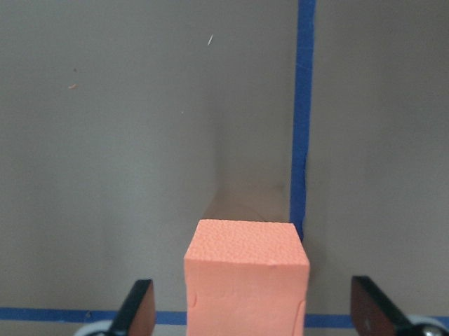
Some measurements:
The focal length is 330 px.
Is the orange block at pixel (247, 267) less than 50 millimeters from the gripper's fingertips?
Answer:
Yes.
